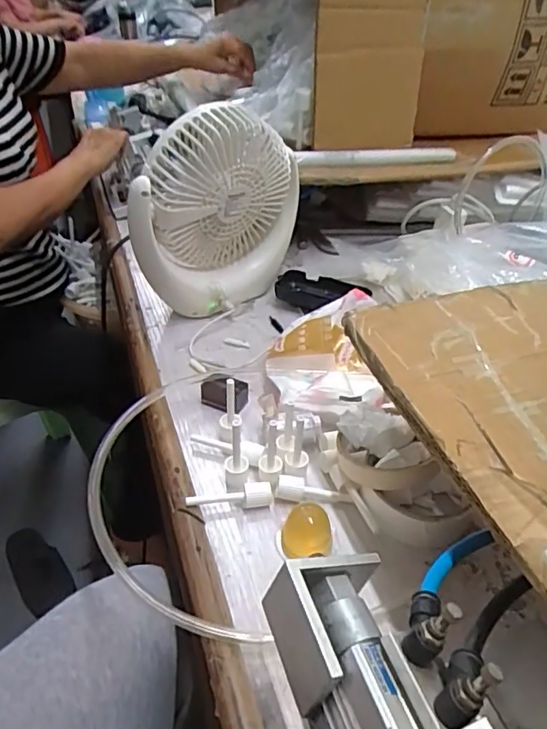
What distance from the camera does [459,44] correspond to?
28.57 inches

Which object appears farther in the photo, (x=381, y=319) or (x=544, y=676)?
(x=381, y=319)

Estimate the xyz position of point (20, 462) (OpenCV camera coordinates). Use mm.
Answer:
(-656, 254, 1417)

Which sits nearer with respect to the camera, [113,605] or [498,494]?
[498,494]

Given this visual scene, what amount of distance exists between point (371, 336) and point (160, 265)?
0.285 meters

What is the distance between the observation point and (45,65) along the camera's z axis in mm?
935

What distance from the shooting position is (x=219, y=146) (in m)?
0.525

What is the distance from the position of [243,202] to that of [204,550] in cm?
36.5

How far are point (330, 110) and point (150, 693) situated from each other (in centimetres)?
72.0

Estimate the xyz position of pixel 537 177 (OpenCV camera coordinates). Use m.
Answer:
(0.371, -0.262, 0.768)

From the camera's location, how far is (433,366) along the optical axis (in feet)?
1.151

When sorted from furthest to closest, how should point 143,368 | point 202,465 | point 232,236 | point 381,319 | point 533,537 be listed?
1. point 232,236
2. point 143,368
3. point 202,465
4. point 381,319
5. point 533,537

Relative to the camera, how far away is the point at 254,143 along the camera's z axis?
585 mm

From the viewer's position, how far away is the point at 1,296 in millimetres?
840

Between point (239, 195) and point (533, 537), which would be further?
point (239, 195)

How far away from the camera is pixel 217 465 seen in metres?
0.460

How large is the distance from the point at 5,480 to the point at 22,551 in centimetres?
30.8

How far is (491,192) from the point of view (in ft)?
2.567

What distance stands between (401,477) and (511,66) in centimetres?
67.6

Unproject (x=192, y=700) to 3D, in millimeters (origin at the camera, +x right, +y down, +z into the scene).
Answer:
(-65, 271, 442)

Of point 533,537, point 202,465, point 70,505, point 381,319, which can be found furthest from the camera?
point 70,505

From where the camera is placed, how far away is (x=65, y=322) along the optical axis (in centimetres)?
95.2

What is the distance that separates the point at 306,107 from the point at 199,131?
233mm
